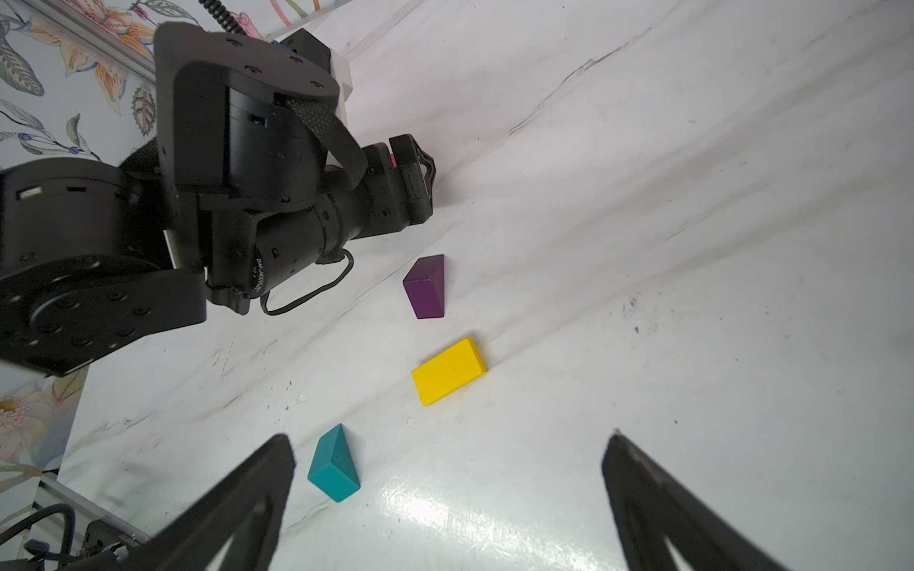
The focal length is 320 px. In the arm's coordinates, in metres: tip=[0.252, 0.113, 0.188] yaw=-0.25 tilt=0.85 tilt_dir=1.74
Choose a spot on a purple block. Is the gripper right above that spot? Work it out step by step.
Purple block: pixel (423, 282)
Spot straight below the gripper: (537, 401)
Gap right in the image ≈ -0.087 m
Gap up in the image ≈ 0.092 m
Image right, in the arm's axes = (cos(yaw), sin(yaw)) = (cos(-0.25), sin(-0.25)) = (0.969, -0.247)
Image up, in the arm's axes = (-sin(yaw), cos(yaw)) = (0.247, 0.969)
Move = gap right * image right + gap up * image up = -0.087 * (0.969, -0.247) + 0.092 * (0.247, 0.969) = (-0.062, 0.111) m
Goal = tip + move = (0.252, 0.113) + (-0.062, 0.111) = (0.190, 0.224) m
Length of the move = sqrt((-0.062)^2 + 0.111^2) = 0.127 m
Lined up (within 0.02 m)? 0.127 >= 0.02, so no
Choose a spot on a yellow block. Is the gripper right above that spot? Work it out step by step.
Yellow block: pixel (458, 365)
Spot straight below the gripper: (537, 401)
Gap right in the image ≈ -0.060 m
Gap up in the image ≈ 0.026 m
Image right, in the arm's axes = (cos(yaw), sin(yaw)) = (cos(-0.25), sin(-0.25)) = (0.969, -0.247)
Image up, in the arm's axes = (-sin(yaw), cos(yaw)) = (0.247, 0.969)
Move = gap right * image right + gap up * image up = -0.060 * (0.969, -0.247) + 0.026 * (0.247, 0.969) = (-0.052, 0.040) m
Goal = tip + move = (0.252, 0.113) + (-0.052, 0.040) = (0.200, 0.153) m
Length of the move = sqrt((-0.052)^2 + 0.040^2) = 0.066 m
Lined up (within 0.02 m)? 0.066 >= 0.02, so no
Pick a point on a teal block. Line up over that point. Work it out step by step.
Teal block: pixel (331, 474)
Spot straight below the gripper: (537, 401)
Gap right in the image ≈ -0.182 m
Gap up in the image ≈ -0.060 m
Image right, in the arm's axes = (cos(yaw), sin(yaw)) = (cos(-0.25), sin(-0.25)) = (0.969, -0.247)
Image up, in the arm's axes = (-sin(yaw), cos(yaw)) = (0.247, 0.969)
Move = gap right * image right + gap up * image up = -0.182 * (0.969, -0.247) + (-0.060) * (0.247, 0.969) = (-0.191, -0.013) m
Goal = tip + move = (0.252, 0.113) + (-0.191, -0.013) = (0.061, 0.100) m
Length of the move = sqrt((-0.191)^2 + (-0.013)^2) = 0.191 m
Lined up before the move (within 0.02 m)? 0.191 >= 0.02, so no
